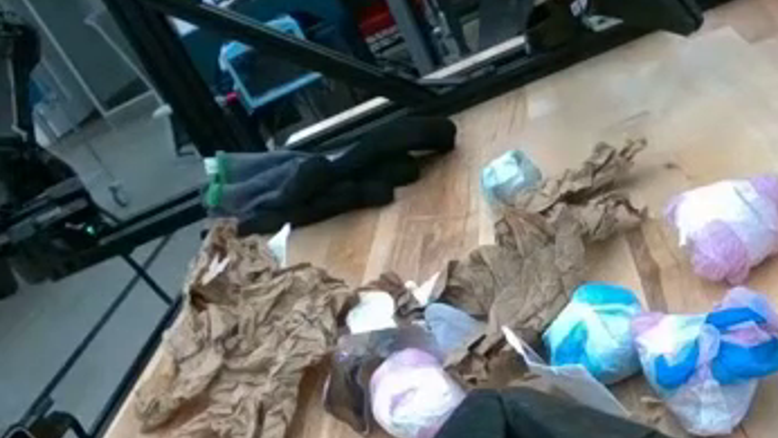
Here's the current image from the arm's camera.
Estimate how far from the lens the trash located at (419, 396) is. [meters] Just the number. 0.328
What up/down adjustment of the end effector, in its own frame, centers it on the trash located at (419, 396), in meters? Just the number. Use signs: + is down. 0.104
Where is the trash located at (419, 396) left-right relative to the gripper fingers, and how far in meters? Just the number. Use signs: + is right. -0.015
